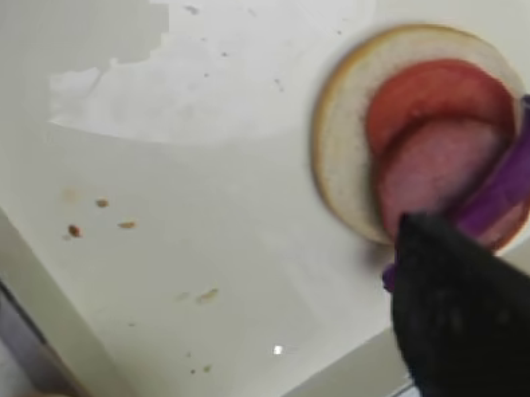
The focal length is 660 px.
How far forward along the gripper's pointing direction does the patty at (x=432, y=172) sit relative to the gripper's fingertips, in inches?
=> Around 4.7 inches to go.
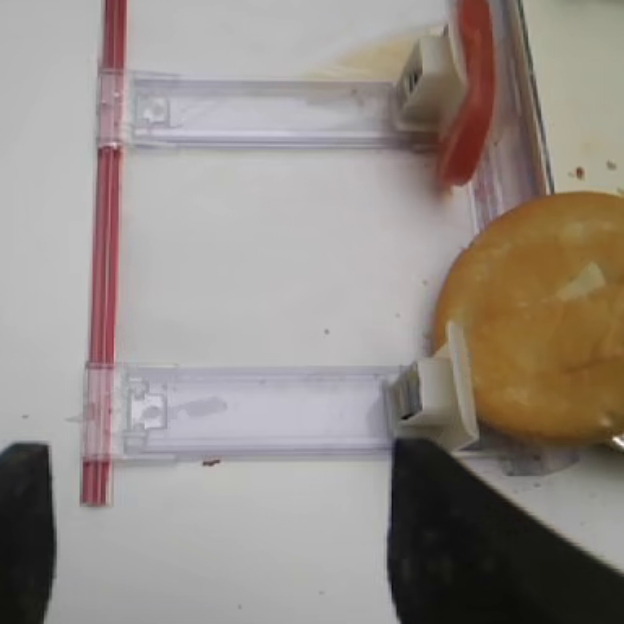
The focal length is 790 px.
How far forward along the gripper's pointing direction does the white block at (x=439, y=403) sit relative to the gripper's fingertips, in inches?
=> Around 5.6 inches to go.
